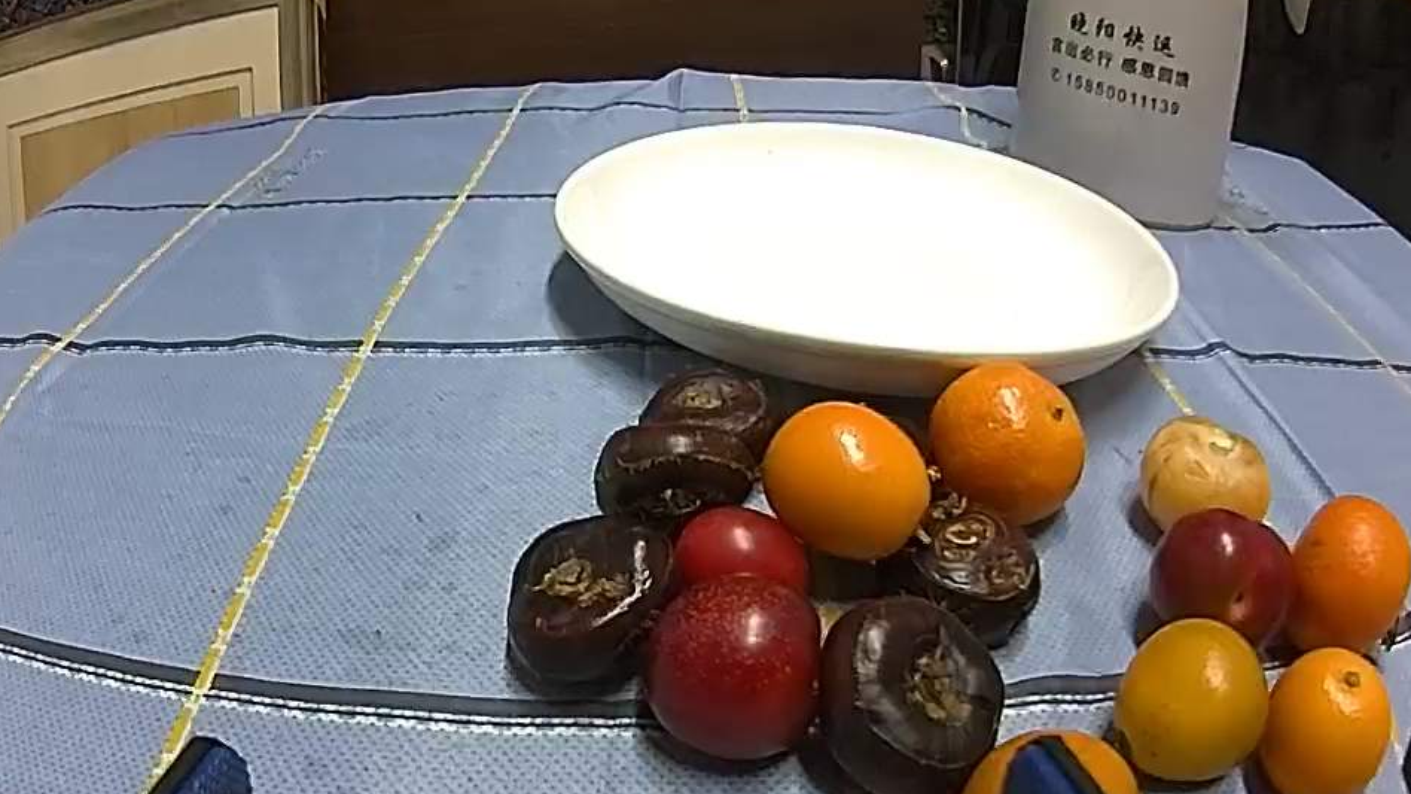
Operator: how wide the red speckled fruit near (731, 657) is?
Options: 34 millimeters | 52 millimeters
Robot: 34 millimeters
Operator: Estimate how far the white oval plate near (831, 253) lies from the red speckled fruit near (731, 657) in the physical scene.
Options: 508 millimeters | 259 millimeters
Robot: 259 millimeters
